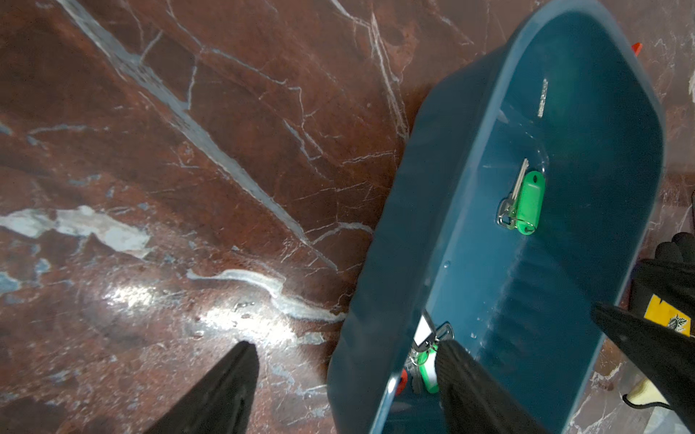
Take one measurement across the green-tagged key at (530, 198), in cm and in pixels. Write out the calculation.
Real size ≈ 4.9 cm
Edge pixels: (524, 234), (535, 171)
Size in the image = √((535 − 524)² + (234 − 171)²) = 64 px
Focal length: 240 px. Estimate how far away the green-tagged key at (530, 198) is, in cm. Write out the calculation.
Depth = focal length × real size ÷ size in the image = 240 × 4.9 ÷ 64 = 18.4 cm
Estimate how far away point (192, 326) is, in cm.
12.1
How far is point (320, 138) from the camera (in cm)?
13.0
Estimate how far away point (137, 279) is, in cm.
10.9
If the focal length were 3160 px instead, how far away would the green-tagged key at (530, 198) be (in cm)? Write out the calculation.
Depth = focal length × real size ÷ size in the image = 3160 × 4.9 ÷ 64 = 241.9 cm
